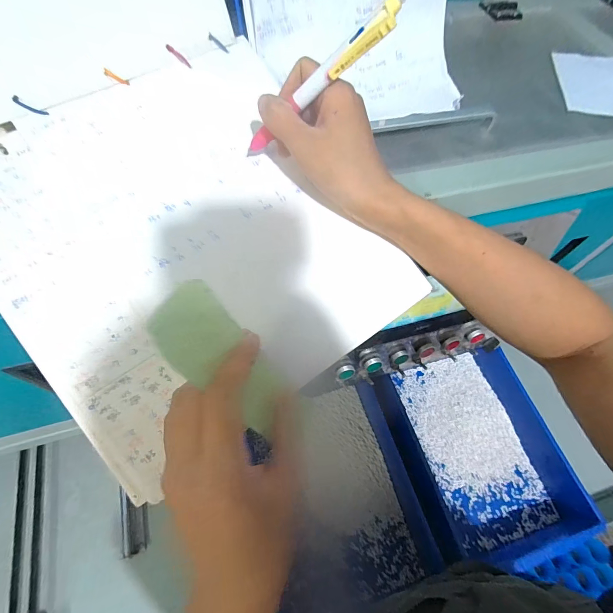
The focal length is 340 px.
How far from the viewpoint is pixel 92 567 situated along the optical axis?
65.8 centimetres

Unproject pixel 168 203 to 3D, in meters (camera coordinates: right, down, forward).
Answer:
(-0.108, -0.080, 0.275)

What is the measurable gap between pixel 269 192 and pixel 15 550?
2.656 feet

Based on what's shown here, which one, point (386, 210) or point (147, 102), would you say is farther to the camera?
point (147, 102)

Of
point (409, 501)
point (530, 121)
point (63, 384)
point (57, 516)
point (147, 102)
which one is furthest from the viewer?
point (57, 516)

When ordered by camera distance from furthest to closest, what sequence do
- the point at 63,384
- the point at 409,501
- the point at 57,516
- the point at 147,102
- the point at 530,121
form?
the point at 57,516
the point at 409,501
the point at 530,121
the point at 147,102
the point at 63,384

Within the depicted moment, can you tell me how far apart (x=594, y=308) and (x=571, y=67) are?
378mm

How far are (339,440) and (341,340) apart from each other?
47.4cm

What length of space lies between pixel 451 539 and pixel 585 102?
65.8cm

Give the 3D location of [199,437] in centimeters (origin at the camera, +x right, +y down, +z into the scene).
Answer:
(-5.2, 6.4, 16.3)

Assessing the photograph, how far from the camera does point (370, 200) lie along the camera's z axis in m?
0.25

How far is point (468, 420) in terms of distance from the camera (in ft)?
2.35

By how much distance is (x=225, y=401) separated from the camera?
0.566 feet

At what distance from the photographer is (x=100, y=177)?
0.27 metres

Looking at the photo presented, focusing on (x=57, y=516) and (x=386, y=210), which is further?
(x=57, y=516)

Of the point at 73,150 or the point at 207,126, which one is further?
the point at 207,126

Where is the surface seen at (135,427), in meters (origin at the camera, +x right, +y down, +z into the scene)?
(-0.118, 0.085, 0.235)

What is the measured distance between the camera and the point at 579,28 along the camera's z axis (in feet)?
1.70

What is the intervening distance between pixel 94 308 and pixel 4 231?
0.276 ft

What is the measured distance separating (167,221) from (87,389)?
0.14m

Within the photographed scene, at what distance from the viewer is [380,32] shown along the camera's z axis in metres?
0.21

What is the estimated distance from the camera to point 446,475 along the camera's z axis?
0.67 meters

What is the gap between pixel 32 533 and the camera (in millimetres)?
635
